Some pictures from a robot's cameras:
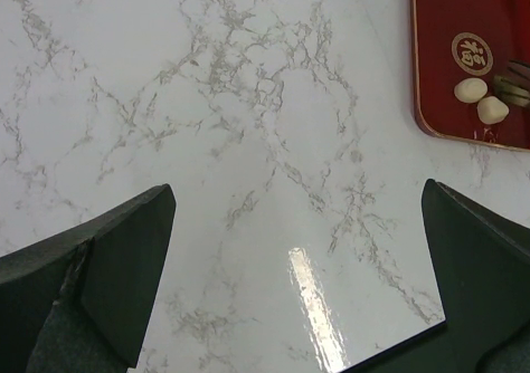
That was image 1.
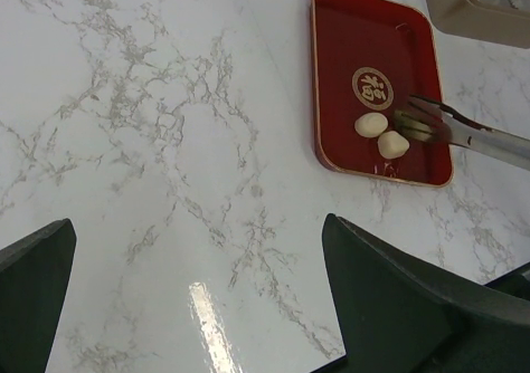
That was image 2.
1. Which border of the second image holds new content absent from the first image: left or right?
right
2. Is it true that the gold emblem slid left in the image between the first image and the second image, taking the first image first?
yes
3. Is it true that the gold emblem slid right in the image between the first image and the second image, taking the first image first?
no
